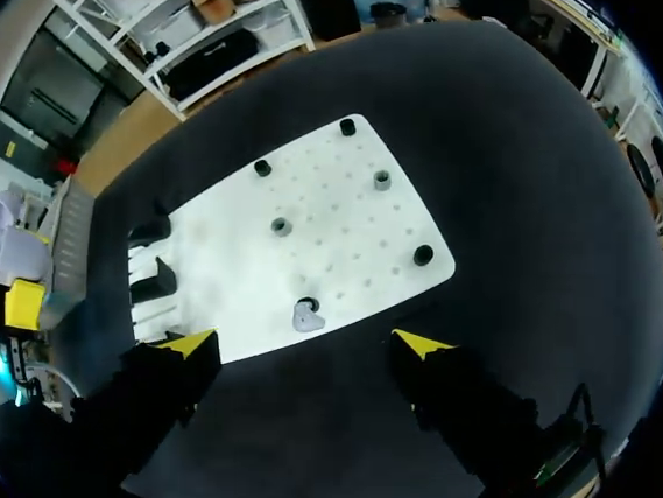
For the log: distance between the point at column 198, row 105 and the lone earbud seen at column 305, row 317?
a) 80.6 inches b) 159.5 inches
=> a) 80.6 inches
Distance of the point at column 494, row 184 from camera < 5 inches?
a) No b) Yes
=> a) No
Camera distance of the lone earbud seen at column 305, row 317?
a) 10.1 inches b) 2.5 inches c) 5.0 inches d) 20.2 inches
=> c) 5.0 inches
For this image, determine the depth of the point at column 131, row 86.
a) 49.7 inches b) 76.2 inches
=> b) 76.2 inches
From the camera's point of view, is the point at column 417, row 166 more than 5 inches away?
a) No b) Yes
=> b) Yes
